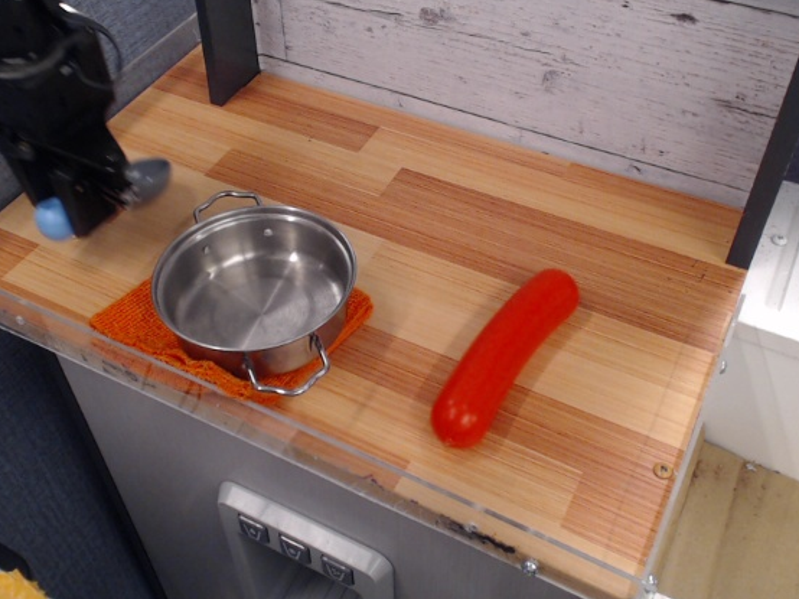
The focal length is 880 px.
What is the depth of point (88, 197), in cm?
44.3
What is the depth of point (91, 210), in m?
0.46
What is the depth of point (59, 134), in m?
0.43
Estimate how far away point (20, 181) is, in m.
0.47
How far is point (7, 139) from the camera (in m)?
0.45
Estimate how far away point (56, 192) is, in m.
0.48
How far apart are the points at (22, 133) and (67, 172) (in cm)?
2.8
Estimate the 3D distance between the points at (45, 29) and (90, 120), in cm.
5.2
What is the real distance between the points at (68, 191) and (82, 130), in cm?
3.1
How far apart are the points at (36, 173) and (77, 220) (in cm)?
3.6
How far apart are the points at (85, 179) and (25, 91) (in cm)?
5.4
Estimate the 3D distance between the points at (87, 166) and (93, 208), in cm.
3.7
